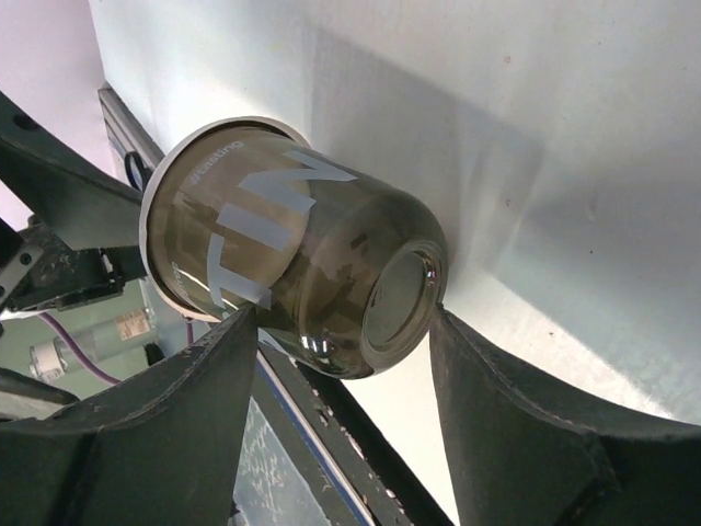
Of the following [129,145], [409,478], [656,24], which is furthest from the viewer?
[129,145]

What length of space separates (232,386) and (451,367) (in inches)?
2.14

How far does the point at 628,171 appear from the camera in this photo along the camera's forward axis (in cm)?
11.3

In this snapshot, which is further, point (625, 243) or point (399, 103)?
point (399, 103)

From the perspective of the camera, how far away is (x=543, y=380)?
0.090 meters

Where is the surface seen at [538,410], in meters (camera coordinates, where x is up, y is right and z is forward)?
(-0.023, 0.029, 0.073)

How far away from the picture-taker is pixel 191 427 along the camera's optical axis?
0.278 feet

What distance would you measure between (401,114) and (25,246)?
0.191 meters

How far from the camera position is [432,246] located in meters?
0.152

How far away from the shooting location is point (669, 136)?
0.104m

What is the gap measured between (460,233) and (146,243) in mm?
113

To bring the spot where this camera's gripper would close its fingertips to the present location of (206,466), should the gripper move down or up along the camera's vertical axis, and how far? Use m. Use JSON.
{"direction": "down", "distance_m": 0.024}

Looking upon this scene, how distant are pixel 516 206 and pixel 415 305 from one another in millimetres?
44

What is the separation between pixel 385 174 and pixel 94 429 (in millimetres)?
152

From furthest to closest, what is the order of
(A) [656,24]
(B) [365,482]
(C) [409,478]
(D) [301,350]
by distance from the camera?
(B) [365,482], (C) [409,478], (D) [301,350], (A) [656,24]

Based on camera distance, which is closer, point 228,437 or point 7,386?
point 228,437

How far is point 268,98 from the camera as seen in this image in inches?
9.91

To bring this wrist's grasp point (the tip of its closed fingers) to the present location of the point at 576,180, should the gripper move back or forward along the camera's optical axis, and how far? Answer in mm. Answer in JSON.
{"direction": "back", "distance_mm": 25}

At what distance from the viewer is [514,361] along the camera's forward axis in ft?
0.329

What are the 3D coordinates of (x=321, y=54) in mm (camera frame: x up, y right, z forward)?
(89, -12, 201)

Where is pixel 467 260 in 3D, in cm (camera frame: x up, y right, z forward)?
(0.1, 4.1, 16.7)

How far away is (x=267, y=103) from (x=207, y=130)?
9.0cm

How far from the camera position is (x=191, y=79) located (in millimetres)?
343

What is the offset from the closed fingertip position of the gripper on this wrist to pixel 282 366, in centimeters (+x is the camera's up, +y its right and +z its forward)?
(-6.3, -5.0, 21.5)

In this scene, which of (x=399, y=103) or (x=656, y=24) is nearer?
(x=656, y=24)

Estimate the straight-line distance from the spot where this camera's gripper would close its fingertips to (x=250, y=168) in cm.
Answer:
5.9

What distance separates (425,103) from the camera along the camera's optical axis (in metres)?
0.161
